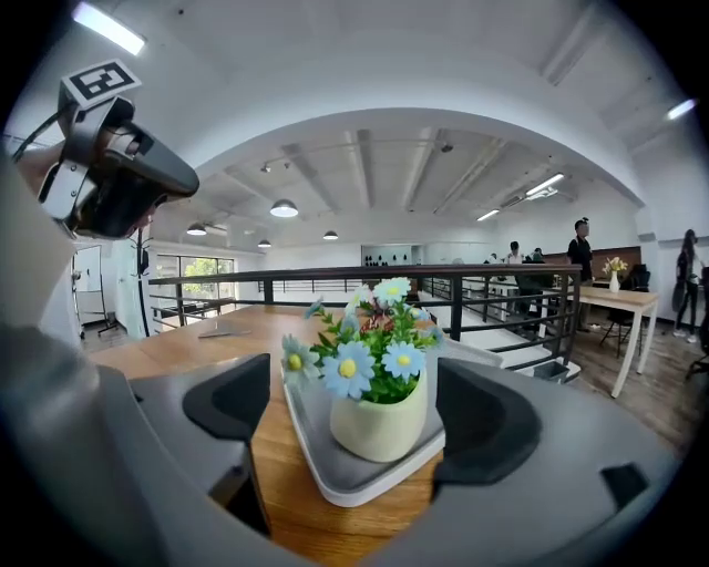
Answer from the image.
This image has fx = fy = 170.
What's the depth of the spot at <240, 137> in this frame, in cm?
Approx. 115.4 cm.

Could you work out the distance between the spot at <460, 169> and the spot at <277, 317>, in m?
Approx. 5.398 m.

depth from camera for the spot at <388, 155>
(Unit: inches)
Approx. 140.8 in.

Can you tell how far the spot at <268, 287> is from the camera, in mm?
Approx. 1186 mm.

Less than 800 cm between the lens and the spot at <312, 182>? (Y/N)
Y.

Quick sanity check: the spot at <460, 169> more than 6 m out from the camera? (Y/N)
N.

